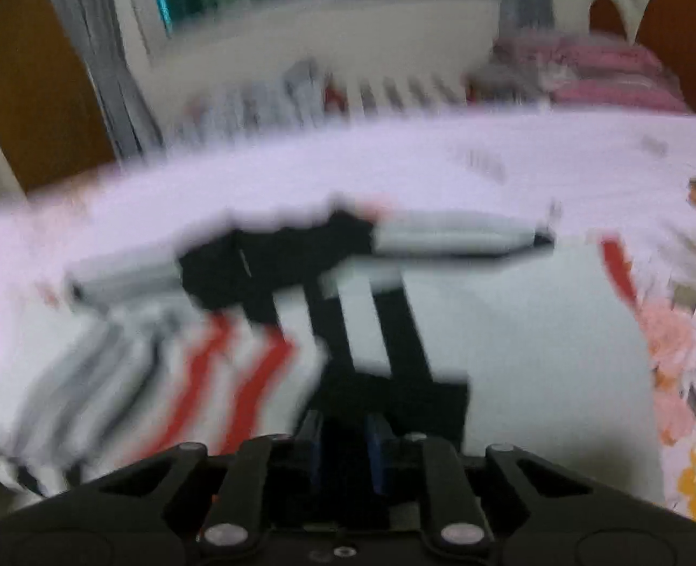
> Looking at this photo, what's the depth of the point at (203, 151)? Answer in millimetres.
~496mm
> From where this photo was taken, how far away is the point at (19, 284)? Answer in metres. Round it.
~0.36m
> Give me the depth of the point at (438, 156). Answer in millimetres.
~371mm
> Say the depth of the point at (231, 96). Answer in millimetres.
~1201mm
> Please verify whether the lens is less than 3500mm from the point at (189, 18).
yes
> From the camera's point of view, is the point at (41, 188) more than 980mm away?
yes
